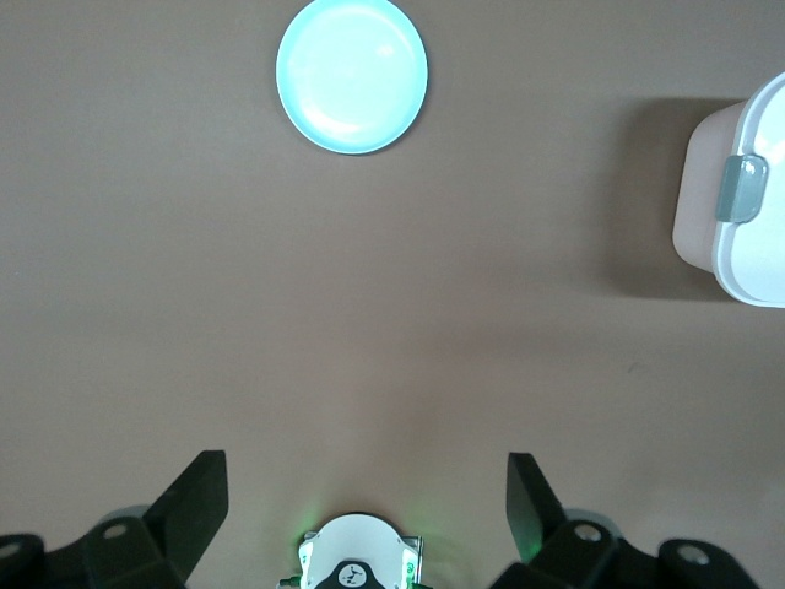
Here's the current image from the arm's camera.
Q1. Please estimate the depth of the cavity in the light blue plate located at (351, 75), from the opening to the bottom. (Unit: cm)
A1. 1.0

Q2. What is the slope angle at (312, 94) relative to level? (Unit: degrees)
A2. 4

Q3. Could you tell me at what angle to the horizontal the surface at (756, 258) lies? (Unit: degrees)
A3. 2

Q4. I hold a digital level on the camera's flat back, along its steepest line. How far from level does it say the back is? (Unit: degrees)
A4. 13

